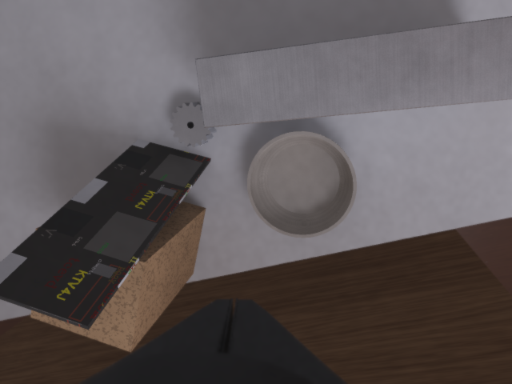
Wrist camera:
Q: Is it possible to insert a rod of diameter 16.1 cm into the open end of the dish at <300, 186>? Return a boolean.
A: False
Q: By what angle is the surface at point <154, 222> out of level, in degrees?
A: Around 70°
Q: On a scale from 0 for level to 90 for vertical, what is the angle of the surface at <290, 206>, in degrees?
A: Around 1°
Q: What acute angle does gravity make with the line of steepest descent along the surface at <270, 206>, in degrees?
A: Around 31°
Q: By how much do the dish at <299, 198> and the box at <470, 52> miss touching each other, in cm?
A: Around 1.8 cm
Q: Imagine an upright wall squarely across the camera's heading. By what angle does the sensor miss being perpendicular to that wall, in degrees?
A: Around 19°
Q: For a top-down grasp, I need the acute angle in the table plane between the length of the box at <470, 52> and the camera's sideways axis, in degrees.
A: Around 6°
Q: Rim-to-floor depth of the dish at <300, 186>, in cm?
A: Around 3.3 cm
